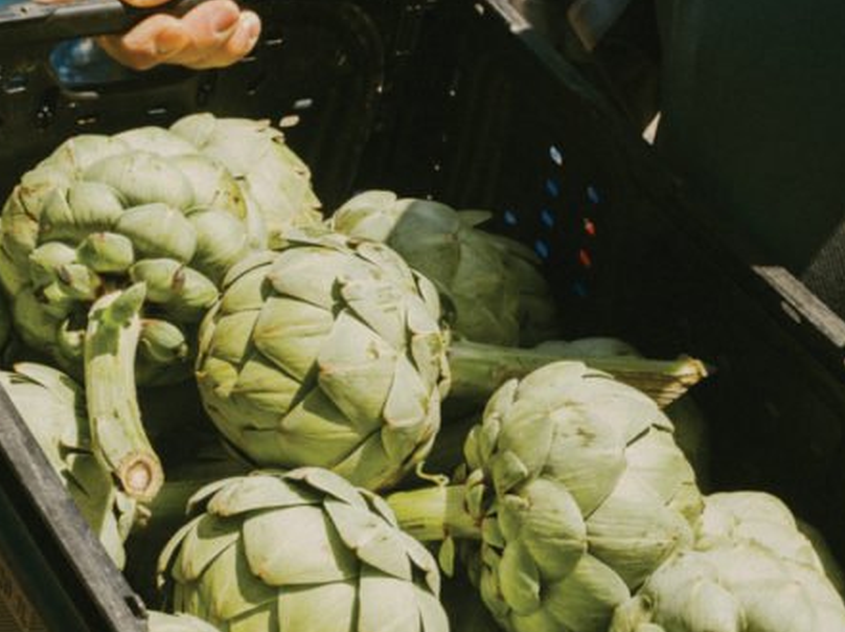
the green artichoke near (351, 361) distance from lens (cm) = 106
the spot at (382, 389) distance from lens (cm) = 108
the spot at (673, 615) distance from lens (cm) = 102
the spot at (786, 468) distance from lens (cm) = 114
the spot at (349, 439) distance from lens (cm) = 108
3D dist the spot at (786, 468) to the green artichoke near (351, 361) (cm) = 20
